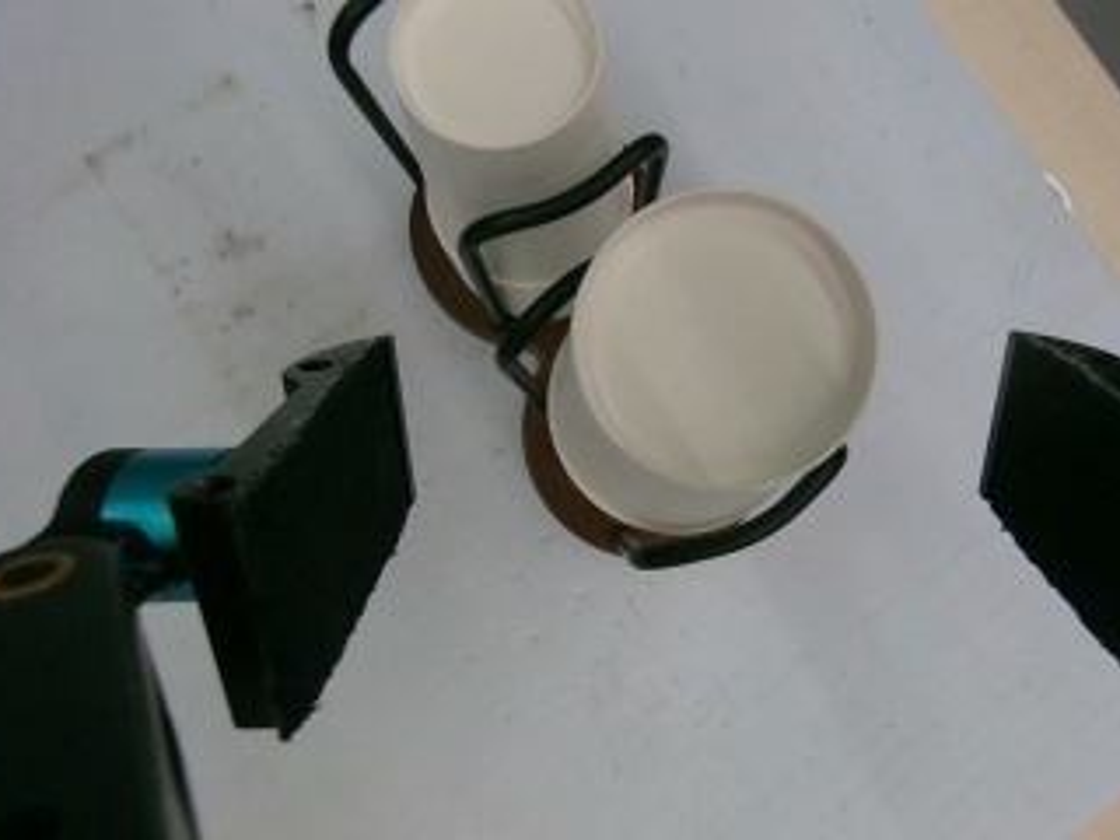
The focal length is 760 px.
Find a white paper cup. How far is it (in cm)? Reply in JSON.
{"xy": [712, 376], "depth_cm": 15.9}
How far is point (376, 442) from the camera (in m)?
0.099
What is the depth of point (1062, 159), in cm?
36.2
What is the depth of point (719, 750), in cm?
31.7
